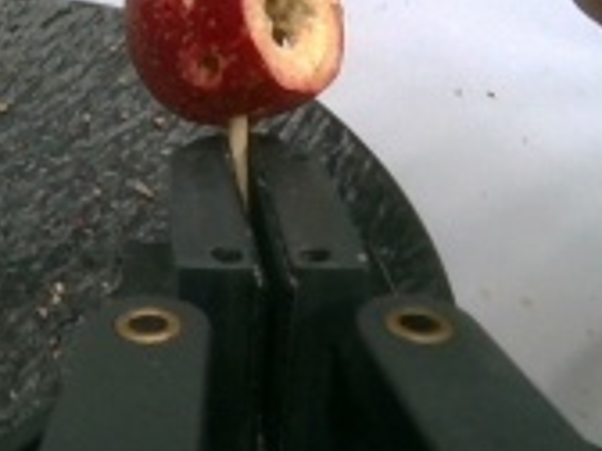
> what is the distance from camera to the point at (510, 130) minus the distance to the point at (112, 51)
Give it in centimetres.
7.4 cm.
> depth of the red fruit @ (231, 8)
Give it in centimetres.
7.7 cm.
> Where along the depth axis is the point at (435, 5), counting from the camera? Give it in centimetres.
37.1 cm.
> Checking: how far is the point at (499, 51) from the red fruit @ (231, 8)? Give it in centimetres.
30.1 cm.
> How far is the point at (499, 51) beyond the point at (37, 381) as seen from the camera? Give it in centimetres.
18.6 cm.
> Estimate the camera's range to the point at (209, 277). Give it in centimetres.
7.8 cm.
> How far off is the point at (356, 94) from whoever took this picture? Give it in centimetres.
30.3 cm.
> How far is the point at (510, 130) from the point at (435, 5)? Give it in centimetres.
8.6 cm.
